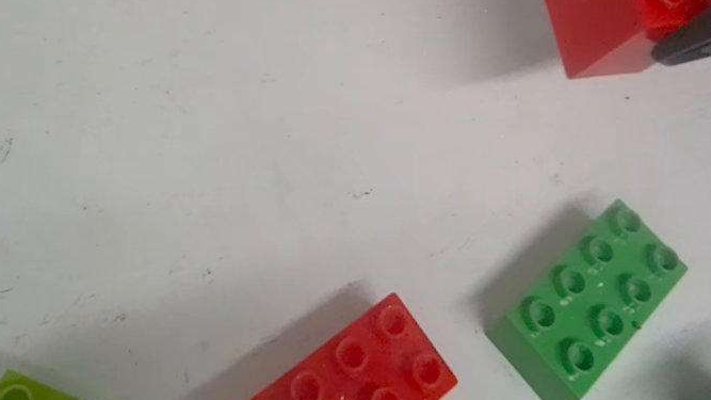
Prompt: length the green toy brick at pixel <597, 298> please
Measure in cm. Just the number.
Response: 6.4

